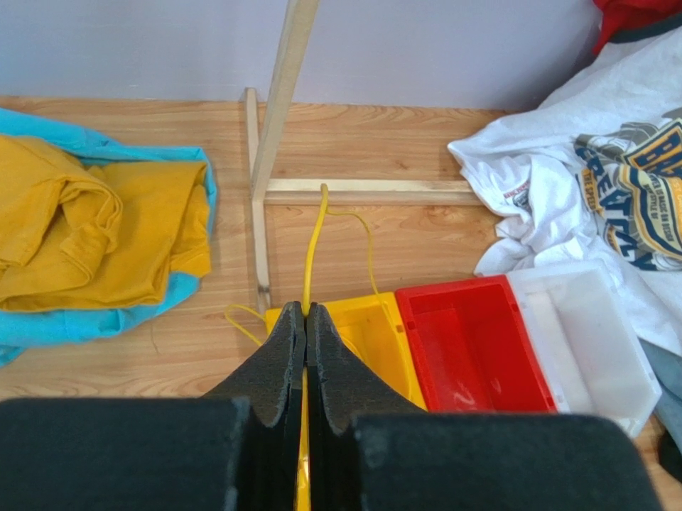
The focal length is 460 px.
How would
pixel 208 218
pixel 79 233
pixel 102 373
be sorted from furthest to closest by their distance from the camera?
1. pixel 208 218
2. pixel 102 373
3. pixel 79 233

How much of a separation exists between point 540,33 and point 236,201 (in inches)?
15.09

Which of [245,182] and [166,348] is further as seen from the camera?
[245,182]

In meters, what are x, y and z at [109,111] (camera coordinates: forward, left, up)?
(0.497, 0.258, 0.161)

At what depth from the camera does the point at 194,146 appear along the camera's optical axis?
1.667ft

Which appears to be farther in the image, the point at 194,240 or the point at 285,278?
the point at 285,278

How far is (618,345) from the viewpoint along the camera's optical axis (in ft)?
1.562

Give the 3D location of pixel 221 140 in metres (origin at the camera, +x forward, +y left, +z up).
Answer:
(0.520, 0.138, 0.131)

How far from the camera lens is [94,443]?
30 millimetres

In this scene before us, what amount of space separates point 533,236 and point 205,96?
41.0 cm

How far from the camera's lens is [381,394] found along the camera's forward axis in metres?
0.079

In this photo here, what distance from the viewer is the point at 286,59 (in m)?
0.294

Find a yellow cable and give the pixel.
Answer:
[312, 250]

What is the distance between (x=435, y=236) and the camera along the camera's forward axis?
55.0cm

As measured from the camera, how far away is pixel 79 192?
36.3 centimetres

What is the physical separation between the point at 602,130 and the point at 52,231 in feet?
1.812

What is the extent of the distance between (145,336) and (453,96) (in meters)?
0.471

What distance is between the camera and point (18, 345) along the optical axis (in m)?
0.357
